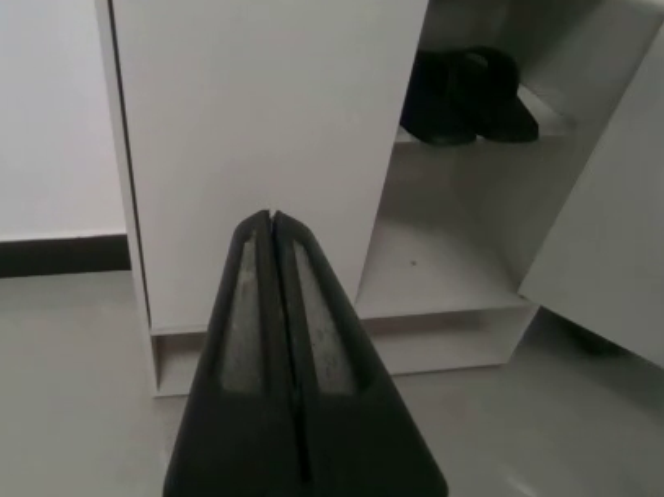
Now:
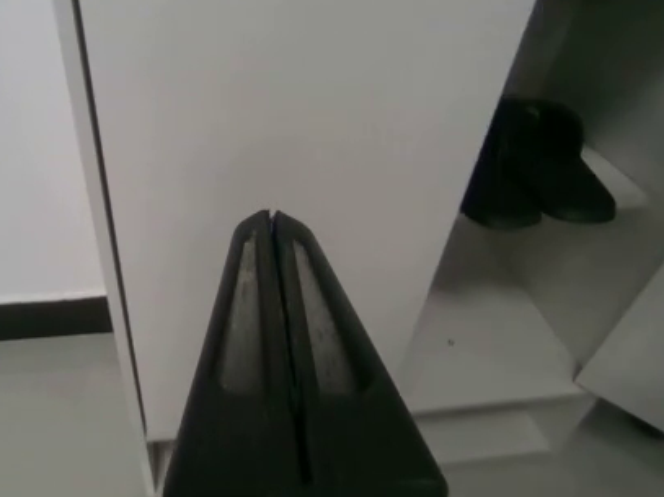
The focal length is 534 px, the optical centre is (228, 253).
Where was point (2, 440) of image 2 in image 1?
[27, 354]
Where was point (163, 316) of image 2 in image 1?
[173, 201]
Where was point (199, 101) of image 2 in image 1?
[202, 16]
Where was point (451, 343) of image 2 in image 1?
[413, 263]
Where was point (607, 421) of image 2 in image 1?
[553, 341]
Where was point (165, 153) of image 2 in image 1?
[177, 57]
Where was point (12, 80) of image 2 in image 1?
[42, 34]
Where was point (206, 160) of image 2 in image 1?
[207, 64]
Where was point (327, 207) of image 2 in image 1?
[297, 109]
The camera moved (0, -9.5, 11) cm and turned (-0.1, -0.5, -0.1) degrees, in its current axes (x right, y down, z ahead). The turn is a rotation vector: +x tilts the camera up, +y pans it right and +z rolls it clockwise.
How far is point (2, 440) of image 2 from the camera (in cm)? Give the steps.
Match in image 1: (27, 354)
Lens distortion: small
With the camera's turn undone = (27, 354) rotated by (0.1, 0.5, 0.1) degrees = (32, 352)
Parallax in y = 352 - 440 = -88 px
Pixels from centre = 352 - 253 = 99 px
Depth = (focal length * move down - pixels from centre * move ahead) / parallax = (534 * (-9.5) - 99 * 11) / (-88) = (-5073 - 1089) / (-88) = -6162 / (-88) = 70.0 cm
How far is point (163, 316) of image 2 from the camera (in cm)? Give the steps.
Match in image 1: (173, 201)
Lens distortion: small
With the camera's turn undone = (173, 201) rotated by (0.1, 0.5, 0.1) degrees = (178, 200)
Parallax in y = 200 - 316 = -116 px
Pixels from centre = 200 - 253 = -53 px
Depth = (focal length * move down - pixels from centre * move ahead) / parallax = (534 * (-9.5) - (-53) * 11) / (-116) = (-5073 - (-583)) / (-116) = -4490 / (-116) = 38.7 cm
